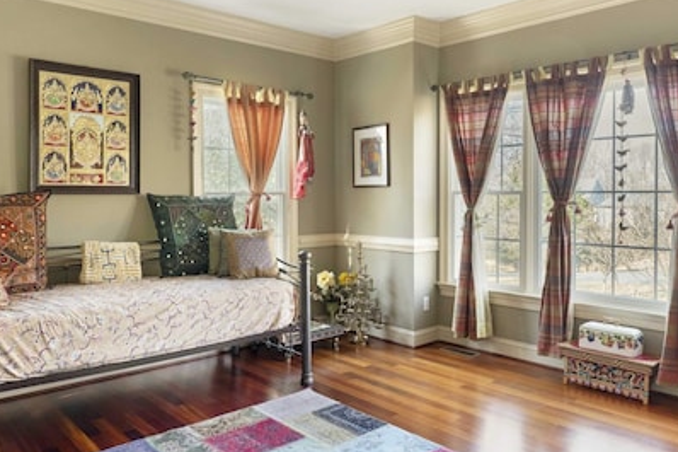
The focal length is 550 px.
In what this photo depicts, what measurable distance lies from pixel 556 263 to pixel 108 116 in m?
3.33

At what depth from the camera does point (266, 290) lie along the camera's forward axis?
3.82 meters

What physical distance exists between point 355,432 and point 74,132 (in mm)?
2687

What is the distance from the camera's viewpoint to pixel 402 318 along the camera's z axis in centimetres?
476

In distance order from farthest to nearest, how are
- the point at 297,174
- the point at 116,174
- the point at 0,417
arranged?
the point at 297,174 → the point at 116,174 → the point at 0,417

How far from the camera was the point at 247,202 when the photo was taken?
469 cm

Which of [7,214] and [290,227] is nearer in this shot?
[7,214]

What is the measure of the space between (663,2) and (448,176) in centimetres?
203

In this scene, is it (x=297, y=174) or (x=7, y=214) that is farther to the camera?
(x=297, y=174)

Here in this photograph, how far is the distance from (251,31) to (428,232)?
227 centimetres

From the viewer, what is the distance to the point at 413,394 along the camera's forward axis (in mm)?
3583

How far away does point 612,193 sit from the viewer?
3719 millimetres

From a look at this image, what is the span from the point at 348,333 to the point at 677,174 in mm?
2915

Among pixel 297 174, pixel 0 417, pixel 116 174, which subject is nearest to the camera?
pixel 0 417

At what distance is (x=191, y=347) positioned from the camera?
3458 mm

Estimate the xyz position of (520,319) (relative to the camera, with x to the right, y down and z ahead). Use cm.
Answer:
(141, 72, 425)

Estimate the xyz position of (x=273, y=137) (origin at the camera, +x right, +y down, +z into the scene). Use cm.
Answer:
(-55, -76, 470)

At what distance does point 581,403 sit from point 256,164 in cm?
298

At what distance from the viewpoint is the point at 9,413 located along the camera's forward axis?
135 inches

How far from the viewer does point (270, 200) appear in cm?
493

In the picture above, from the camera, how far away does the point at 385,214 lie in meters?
4.84

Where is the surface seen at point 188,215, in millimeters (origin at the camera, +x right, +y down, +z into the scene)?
(-1120, -82, 4212)

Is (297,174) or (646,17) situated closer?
(646,17)
